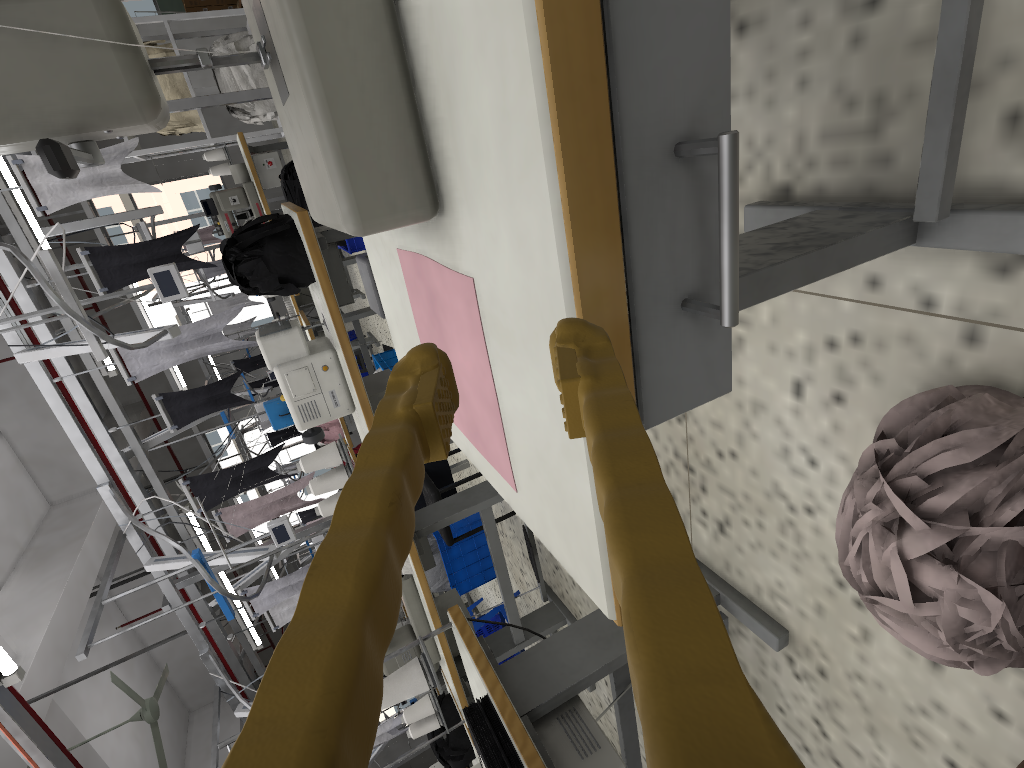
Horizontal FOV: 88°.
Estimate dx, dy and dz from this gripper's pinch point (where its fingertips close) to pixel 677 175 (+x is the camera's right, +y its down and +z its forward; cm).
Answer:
(9.4, -11.1, 11.9)

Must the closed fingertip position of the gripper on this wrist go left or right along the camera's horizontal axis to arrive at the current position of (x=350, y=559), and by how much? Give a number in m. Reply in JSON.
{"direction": "left", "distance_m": 0.024}

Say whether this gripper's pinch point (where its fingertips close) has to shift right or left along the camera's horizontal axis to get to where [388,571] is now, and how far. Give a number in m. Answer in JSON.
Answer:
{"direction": "left", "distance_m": 0.019}

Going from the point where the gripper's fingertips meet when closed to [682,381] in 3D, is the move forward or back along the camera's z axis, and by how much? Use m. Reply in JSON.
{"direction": "forward", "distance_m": 0.170}

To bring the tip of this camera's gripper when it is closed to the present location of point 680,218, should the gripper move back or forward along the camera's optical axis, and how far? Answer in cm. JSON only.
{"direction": "forward", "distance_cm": 12.9}

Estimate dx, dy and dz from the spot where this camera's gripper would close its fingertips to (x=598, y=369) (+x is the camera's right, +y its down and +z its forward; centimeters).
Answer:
(2.6, 0.1, -3.3)

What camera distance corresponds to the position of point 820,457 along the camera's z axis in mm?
1096

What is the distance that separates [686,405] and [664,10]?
0.222 metres

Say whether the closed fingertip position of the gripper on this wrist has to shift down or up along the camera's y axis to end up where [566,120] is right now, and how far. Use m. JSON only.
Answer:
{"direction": "up", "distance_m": 0.117}

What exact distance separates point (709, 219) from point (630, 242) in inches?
2.28

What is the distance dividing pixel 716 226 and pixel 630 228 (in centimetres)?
6.4

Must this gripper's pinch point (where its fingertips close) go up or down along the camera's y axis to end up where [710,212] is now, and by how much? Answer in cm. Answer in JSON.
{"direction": "up", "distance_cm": 9.6}

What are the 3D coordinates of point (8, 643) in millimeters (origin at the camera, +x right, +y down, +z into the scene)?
(-3999, 2061, 4203)

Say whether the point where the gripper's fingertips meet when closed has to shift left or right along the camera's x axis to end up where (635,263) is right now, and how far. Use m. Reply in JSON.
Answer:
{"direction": "right", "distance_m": 0.072}

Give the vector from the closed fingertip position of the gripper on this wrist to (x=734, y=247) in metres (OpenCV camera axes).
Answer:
(0.119, -0.066, 0.102)

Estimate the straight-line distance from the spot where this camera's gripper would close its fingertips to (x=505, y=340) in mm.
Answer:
208

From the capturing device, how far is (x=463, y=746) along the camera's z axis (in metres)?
2.817

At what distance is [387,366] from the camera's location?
355.8 centimetres

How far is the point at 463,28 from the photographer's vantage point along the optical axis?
281 millimetres

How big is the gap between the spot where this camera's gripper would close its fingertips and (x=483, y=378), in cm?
28.0
